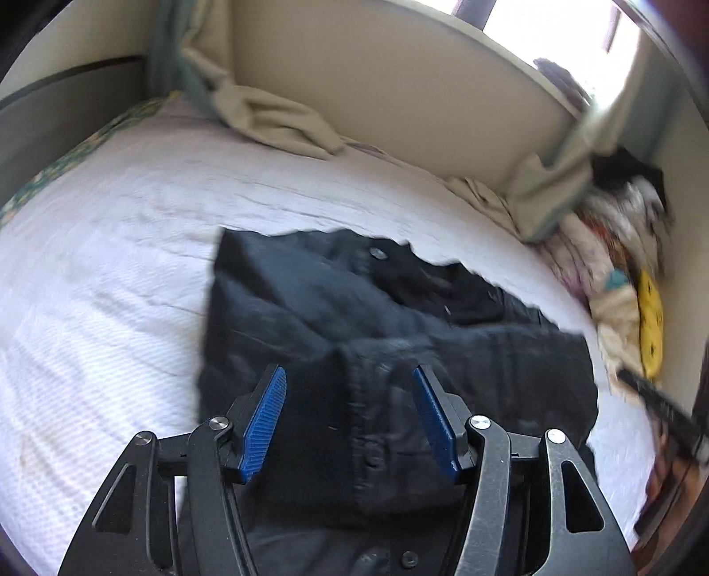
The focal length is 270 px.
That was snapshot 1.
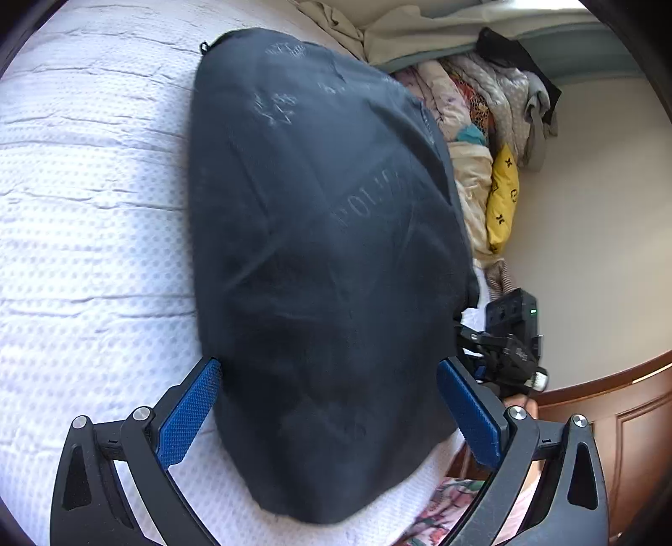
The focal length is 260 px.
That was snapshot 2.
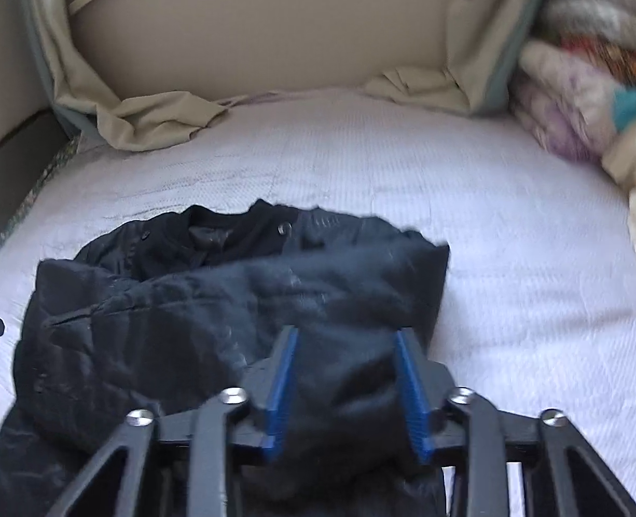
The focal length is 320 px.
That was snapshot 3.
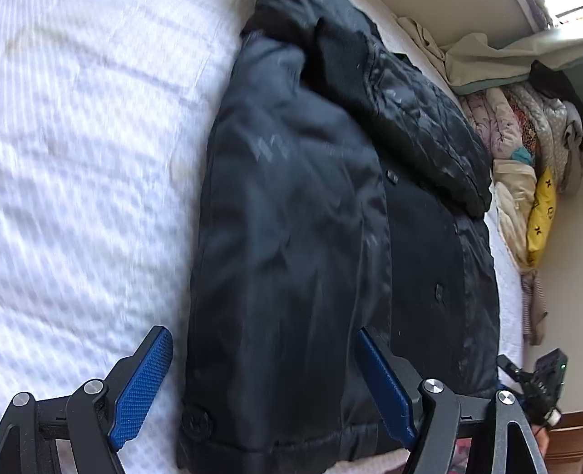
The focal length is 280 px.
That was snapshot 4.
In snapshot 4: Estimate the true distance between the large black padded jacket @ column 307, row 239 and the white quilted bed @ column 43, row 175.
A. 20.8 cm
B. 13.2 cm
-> B
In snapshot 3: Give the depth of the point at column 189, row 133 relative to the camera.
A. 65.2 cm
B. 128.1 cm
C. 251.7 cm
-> A
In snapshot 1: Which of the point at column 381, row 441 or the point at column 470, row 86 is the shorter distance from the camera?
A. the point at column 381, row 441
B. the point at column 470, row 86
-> A
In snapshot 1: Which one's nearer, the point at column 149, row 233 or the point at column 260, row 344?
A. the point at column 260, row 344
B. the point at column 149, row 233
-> A
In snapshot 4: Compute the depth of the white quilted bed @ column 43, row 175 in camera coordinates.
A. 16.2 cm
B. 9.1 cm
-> B
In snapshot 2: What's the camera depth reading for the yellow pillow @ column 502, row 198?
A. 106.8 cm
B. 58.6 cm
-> B
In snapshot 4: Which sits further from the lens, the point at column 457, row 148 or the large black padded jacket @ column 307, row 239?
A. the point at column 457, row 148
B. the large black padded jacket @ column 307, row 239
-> A
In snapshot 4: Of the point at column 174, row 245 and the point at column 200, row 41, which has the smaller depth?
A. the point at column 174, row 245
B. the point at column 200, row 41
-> A
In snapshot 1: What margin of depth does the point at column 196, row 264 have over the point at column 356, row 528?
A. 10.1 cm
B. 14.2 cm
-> B
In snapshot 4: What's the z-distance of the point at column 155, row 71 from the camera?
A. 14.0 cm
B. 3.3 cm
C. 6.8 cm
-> A
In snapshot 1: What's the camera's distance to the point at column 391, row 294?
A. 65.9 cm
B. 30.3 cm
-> B
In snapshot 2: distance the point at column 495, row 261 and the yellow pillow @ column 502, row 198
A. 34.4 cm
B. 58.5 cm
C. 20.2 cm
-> C
